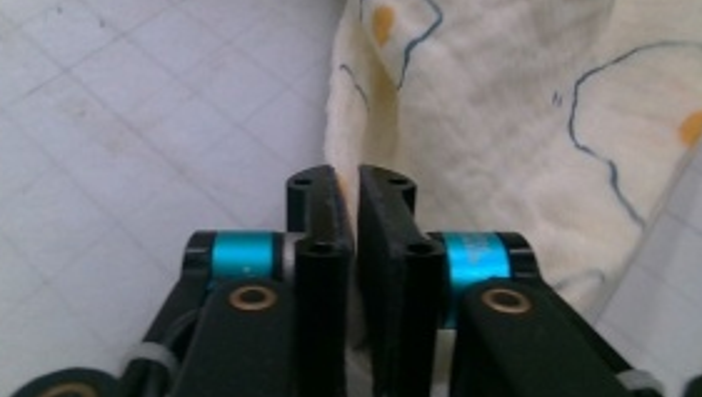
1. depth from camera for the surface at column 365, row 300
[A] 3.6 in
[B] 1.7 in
[A] 3.6 in
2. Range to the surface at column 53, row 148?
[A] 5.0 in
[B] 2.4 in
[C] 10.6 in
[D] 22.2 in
[A] 5.0 in
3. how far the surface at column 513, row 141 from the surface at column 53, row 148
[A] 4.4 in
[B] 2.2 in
[A] 4.4 in
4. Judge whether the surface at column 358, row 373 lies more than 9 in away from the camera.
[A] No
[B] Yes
[A] No
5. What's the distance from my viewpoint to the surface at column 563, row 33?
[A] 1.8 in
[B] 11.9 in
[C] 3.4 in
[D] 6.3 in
[D] 6.3 in
